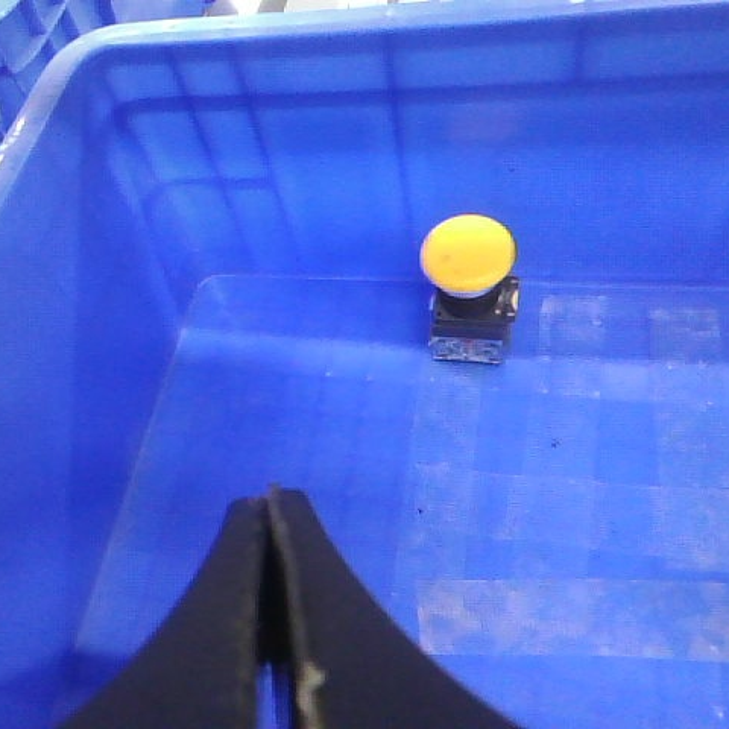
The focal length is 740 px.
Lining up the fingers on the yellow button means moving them 8.5 cm to the right and 0.2 cm up.
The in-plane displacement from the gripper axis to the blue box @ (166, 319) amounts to 5.0 cm to the left and 5.4 cm down.
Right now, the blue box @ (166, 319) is 28.9 cm from the gripper tips.
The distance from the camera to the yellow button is 30.4 cm.
